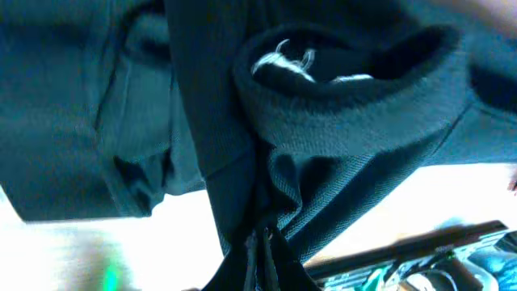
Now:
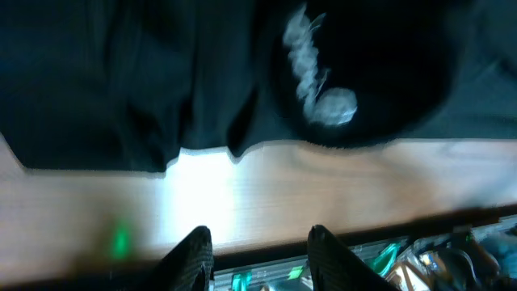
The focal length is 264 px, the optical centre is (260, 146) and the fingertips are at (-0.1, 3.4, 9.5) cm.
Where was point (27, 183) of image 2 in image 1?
[24, 231]
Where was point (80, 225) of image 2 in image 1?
[72, 267]
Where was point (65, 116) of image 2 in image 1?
[62, 169]
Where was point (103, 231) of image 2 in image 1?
[94, 271]
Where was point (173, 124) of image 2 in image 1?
[157, 173]
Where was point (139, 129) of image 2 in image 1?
[125, 179]
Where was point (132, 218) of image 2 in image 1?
[121, 258]
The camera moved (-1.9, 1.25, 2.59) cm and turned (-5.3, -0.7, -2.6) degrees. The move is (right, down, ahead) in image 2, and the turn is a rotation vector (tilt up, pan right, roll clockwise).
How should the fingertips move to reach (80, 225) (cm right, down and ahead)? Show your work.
In image 1: (72, 267)
Lens distortion: small
Without the rotation = (72, 267) rotated by (5.3, 0.7, 2.6) degrees = (79, 230)
Disparity in y = 230 - 225 = 5 px, too small to triangulate
Depth by eye: about 20.9 cm
Right of the camera: about -14.5 cm
Down from the camera: about 6.4 cm
From the fingertips = (right, down, depth) - fingertips = (-14.5, 6.4, 20.9) - (-0.1, 3.4, 9.5) = (-14.4, 3.0, 11.4) cm
If I closed now, would that point be between the fingertips? no
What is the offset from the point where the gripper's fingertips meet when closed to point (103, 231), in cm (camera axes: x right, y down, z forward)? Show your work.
In image 1: (94, 271)
Lens distortion: small
Without the rotation = (94, 271) rotated by (5.3, 0.7, 2.6) degrees = (100, 234)
Disparity in x = 100 - 103 = -3 px, too small to triangulate
Depth by eye: about 22.2 cm
Right of the camera: about -13.4 cm
Down from the camera: about 7.3 cm
From the fingertips = (right, down, depth) - fingertips = (-13.4, 7.3, 22.2) - (-0.1, 3.4, 9.5) = (-13.3, 3.9, 12.7) cm
If I closed now, would that point be between the fingertips? no
